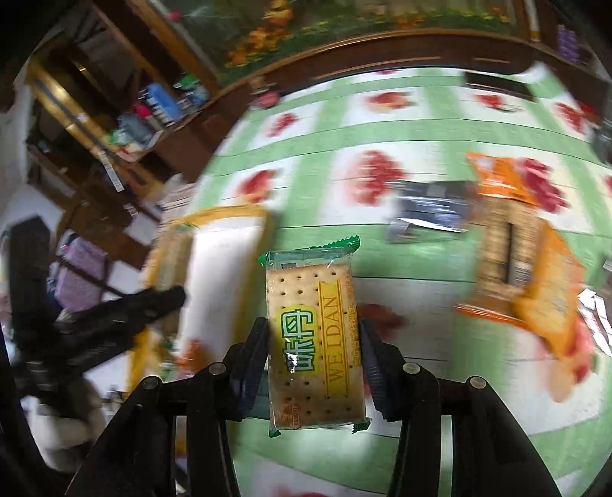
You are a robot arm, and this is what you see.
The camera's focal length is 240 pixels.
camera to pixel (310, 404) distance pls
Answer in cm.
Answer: 9.6cm.
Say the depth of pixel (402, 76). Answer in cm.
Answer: Depth: 35.0cm.
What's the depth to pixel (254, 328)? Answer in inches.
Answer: About 4.1in.
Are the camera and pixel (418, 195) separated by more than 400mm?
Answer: No
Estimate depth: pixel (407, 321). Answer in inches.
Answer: Somewhere near 7.0in.
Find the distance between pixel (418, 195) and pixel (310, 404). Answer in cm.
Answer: Close to 18.7cm.
